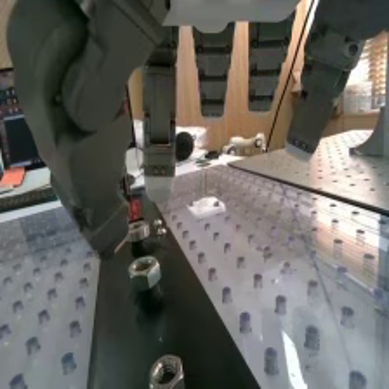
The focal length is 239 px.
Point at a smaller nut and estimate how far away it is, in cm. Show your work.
Position in the image: (167, 374)
Endpoints: (149, 371), (183, 371)
Apparent span = 183 - 149 = 34 px
Real span ~ 1.3 cm
Depth = focal length * real span / apparent span = 239 * 1.3 / 34 = 9.1 cm
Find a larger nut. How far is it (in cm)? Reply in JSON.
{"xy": [145, 273], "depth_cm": 14.3}
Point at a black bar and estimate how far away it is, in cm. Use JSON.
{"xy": [120, 334], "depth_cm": 13.3}
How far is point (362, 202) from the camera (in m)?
0.245
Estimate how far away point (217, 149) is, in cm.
297.2
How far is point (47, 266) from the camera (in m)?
0.239
